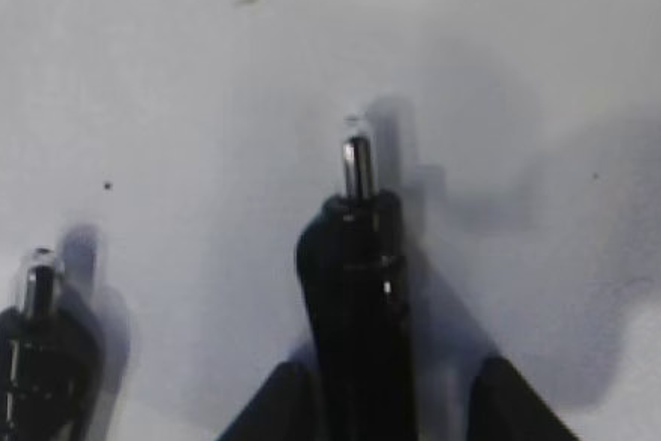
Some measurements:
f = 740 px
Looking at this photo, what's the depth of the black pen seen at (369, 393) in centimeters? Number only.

11

